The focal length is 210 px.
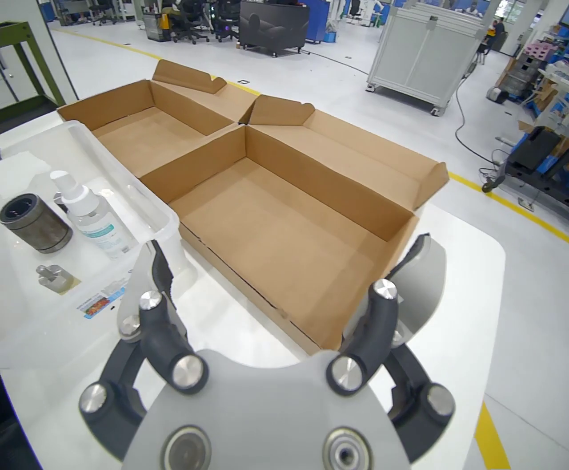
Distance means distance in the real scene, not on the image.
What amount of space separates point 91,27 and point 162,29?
248.2 centimetres

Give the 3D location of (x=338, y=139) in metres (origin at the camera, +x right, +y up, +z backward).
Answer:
(0.150, 0.212, -0.509)

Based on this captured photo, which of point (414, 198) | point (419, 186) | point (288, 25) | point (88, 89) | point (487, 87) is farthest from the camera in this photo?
point (487, 87)

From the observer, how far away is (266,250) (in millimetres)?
312

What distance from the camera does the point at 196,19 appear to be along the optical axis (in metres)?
3.575

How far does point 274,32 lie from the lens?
303.7 cm

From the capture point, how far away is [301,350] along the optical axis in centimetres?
24.0

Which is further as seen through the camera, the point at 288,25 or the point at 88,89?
the point at 288,25

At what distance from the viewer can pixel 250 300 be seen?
26.4cm

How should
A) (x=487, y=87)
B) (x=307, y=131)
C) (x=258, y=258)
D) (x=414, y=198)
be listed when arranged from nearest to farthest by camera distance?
(x=258, y=258), (x=414, y=198), (x=307, y=131), (x=487, y=87)

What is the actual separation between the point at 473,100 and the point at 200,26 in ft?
15.974

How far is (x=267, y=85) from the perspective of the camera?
2401mm

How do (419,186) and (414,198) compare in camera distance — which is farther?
(419,186)

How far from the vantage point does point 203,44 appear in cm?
350.1

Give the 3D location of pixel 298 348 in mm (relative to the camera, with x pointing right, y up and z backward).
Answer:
(25, -140, -241)

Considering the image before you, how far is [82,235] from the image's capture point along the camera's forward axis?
311 millimetres

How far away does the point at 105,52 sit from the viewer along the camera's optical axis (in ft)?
9.647

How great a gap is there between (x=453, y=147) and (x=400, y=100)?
1.079 m

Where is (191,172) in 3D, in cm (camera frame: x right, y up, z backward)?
(-14.2, 9.1, -35.4)

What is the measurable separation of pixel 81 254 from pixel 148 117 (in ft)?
1.256

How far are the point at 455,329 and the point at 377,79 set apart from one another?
321.9cm

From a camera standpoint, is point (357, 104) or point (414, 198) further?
point (357, 104)

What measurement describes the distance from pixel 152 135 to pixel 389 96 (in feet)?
10.061
